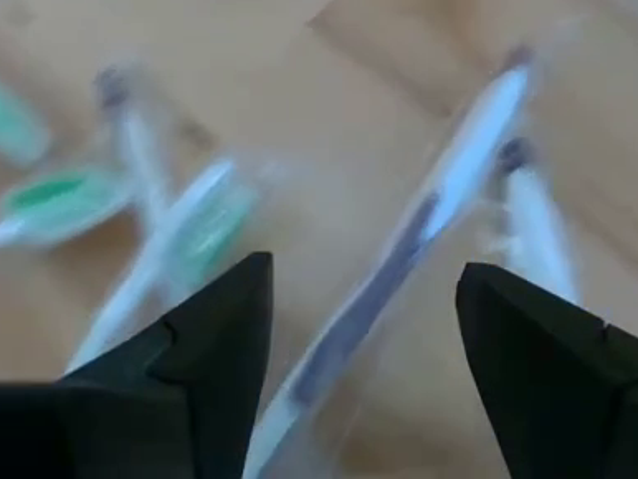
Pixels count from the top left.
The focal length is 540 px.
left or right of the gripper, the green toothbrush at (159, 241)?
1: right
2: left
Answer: 2
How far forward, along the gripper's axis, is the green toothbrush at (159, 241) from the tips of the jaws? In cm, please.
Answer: 2.3 cm
